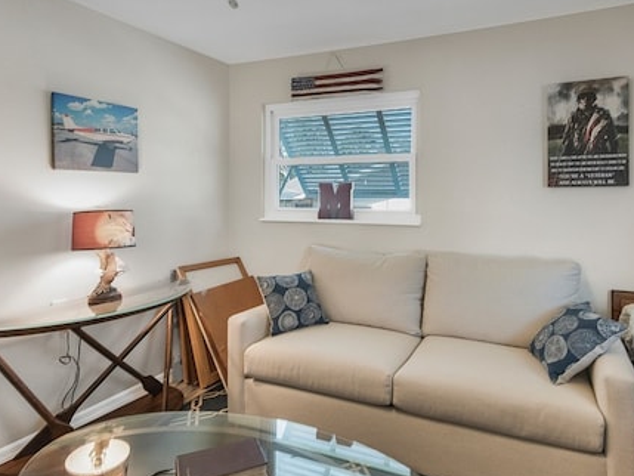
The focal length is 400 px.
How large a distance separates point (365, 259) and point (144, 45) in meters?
2.07

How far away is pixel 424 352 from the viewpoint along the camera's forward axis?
2.16 metres

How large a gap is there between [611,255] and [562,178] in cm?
53

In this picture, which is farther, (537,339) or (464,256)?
(464,256)

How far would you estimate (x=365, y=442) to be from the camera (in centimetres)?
209

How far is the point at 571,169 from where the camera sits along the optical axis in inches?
88.2

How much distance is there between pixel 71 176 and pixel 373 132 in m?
1.94

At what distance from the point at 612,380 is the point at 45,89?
3053mm

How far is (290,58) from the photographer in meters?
3.14

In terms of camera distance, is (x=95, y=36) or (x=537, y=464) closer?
(x=537, y=464)

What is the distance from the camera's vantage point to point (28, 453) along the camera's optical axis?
2.27m

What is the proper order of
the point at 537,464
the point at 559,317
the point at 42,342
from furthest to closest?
the point at 42,342, the point at 559,317, the point at 537,464

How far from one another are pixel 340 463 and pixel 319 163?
220 cm

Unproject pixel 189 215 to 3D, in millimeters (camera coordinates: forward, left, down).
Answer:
(3184, 946, -188)

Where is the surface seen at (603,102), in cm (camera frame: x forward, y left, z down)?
(212, -167, -78)

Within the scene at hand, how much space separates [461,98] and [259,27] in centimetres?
142

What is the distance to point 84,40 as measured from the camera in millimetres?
2429

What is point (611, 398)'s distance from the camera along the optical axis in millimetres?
1529

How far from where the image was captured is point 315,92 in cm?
302

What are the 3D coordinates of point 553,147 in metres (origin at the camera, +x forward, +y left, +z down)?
(2.28, -1.45, -0.56)

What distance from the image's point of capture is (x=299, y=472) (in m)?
1.52

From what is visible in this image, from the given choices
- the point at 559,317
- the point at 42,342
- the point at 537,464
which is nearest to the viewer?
the point at 537,464
